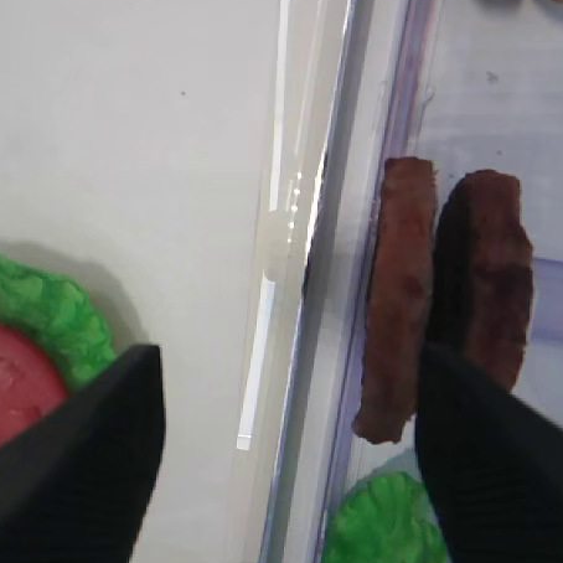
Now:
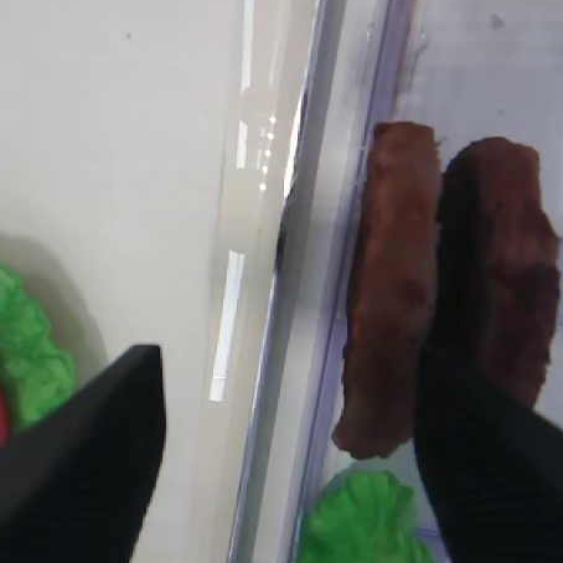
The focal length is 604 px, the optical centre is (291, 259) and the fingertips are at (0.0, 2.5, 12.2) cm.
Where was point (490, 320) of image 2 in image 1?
[476, 310]
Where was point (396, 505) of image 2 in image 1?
[410, 501]
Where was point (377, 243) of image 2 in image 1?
[384, 248]
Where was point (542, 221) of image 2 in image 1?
[519, 233]
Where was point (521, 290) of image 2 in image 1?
[500, 285]
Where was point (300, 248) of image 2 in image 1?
[325, 271]
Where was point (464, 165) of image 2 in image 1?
[460, 193]
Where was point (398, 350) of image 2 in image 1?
[402, 335]
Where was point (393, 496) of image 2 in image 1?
[408, 493]
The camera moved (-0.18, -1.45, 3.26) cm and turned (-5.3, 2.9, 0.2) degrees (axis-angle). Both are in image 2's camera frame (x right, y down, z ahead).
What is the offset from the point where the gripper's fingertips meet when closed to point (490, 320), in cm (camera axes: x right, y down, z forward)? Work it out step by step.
Same point in image 1: (476, 310)
Lens distortion: small
With the camera's turn undone = (476, 310) rotated by (5.3, -2.9, -0.2) degrees = (443, 253)
Disparity in y = 253 - 320 = -67 px
Pixels from centre = 253 - 259 = -6 px
Depth = (focal length * move down - pixels from centre * move ahead) / disparity = (604 * (-1.45) - (-6) * 3.26) / (-67) = (-875.8 - (-19.56)) / (-67) = -856.24 / (-67) = 12.8 cm
Right of the camera = (x - centre x) * depth / focal length = (490 - 291) * 12.8 / 604 = 4.2 cm
Down from the camera = (y - centre y) * depth / focal length = (320 - 259) * 12.8 / 604 = 1.3 cm
Offset = (right, down, depth) - fingertips = (4.2, 1.3, 12.8) - (0.0, 2.5, 12.2) = (4.2, -1.2, 0.6) cm
Would the fingertips close on that exact spot? maybe
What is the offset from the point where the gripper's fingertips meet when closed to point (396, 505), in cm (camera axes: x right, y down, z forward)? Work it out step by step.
Same point in image 1: (410, 501)
Lens distortion: small
With the camera's turn undone = (410, 501) rotated by (5.3, -2.9, -0.2) degrees = (376, 436)
Disparity in y = 436 - 505 = -69 px
Pixels from centre = 436 - 259 = 177 px
Depth = (focal length * move down - pixels from centre * move ahead) / disparity = (604 * (-1.45) - 177 * 3.26) / (-69) = (-875.8 - 577.02) / (-69) = -1452.82 / (-69) = 21.1 cm
Right of the camera = (x - centre x) * depth / focal length = (396 - 291) * 21.1 / 604 = 3.7 cm
Down from the camera = (y - centre y) * depth / focal length = (505 - 259) * 21.1 / 604 = 8.6 cm
Offset = (right, down, depth) - fingertips = (3.7, 8.6, 21.1) - (0.0, 2.5, 12.2) = (3.7, 6.1, 8.9) cm
Would the fingertips close on that exact spot? no
